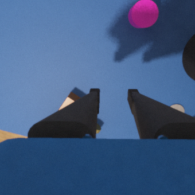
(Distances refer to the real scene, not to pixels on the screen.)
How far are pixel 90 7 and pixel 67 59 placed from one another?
0.074m

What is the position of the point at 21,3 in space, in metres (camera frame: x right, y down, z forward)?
(-0.095, -0.118, 0.213)

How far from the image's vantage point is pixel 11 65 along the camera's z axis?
0.796 feet

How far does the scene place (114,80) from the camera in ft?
0.800

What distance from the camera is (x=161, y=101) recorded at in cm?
25.2

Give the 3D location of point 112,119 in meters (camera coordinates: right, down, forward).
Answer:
(0.022, 0.031, 0.265)

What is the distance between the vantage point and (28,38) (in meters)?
0.228

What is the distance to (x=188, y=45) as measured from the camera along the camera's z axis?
21.5 centimetres

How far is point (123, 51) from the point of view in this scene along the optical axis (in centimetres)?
22.9

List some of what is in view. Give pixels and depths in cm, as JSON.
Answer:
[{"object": "cylinder", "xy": [143, 13], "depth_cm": 18.5}]

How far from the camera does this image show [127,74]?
0.240m

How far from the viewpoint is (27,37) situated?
0.748 ft
